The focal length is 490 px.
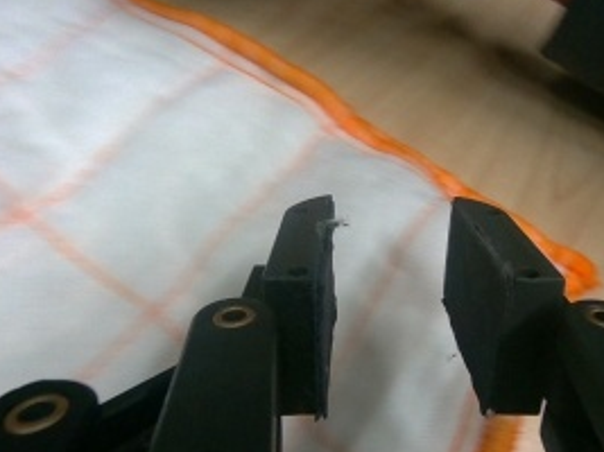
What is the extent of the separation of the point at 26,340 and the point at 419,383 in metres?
0.101

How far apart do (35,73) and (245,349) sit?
0.152 meters

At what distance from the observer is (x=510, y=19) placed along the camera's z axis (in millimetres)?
220

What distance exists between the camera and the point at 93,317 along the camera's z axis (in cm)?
13.2

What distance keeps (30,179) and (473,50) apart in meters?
0.174

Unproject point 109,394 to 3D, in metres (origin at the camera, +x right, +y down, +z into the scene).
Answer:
(-0.046, 0.041, 0.123)

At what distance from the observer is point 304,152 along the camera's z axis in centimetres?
16.7

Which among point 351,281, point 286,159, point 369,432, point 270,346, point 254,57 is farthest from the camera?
point 254,57

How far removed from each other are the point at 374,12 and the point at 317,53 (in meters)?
0.040

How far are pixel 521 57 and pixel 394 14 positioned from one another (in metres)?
0.059

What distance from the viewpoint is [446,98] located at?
0.617ft

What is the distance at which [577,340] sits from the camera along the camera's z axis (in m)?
0.064

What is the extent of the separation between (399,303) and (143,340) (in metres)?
0.070

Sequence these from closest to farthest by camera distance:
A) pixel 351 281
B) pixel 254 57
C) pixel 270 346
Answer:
pixel 270 346, pixel 351 281, pixel 254 57

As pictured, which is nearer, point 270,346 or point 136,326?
point 270,346

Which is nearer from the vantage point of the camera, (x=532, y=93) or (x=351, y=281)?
(x=351, y=281)

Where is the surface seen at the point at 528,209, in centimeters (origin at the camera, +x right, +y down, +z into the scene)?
(7.8, -0.6, 16.3)

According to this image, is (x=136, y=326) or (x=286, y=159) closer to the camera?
(x=136, y=326)

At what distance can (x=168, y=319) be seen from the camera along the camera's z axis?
134 millimetres

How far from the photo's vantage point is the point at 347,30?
203 millimetres

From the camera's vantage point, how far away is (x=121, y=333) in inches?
5.15

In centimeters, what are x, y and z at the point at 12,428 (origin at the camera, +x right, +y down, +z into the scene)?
(-3.2, 2.2, 5.7)

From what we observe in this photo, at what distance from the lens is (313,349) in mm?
77
